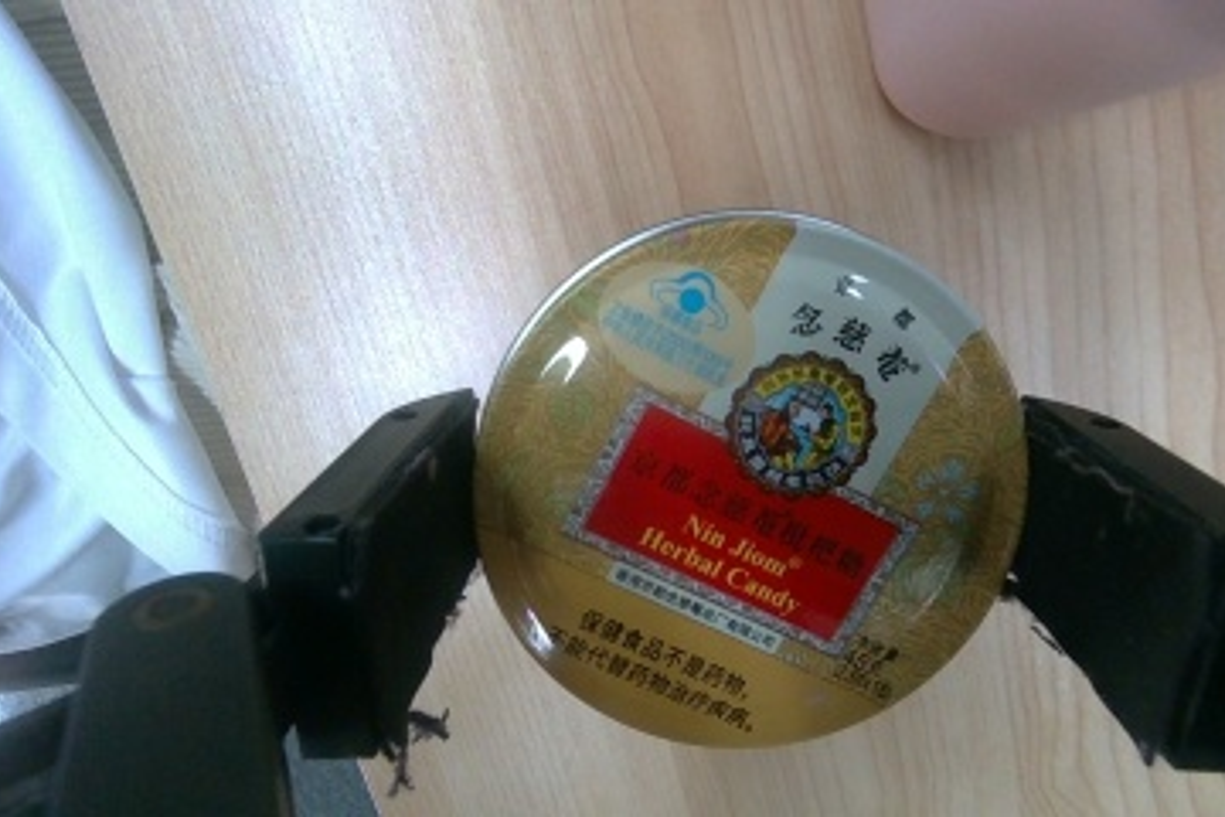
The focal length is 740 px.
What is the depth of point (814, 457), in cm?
8.4
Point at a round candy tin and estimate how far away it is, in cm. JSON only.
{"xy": [753, 451], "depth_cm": 8.3}
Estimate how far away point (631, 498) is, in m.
0.09
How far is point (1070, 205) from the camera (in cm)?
17.7
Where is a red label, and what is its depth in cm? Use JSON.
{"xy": [784, 553], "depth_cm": 8.6}
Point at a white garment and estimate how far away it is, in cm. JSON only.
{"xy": [86, 512], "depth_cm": 22.7}
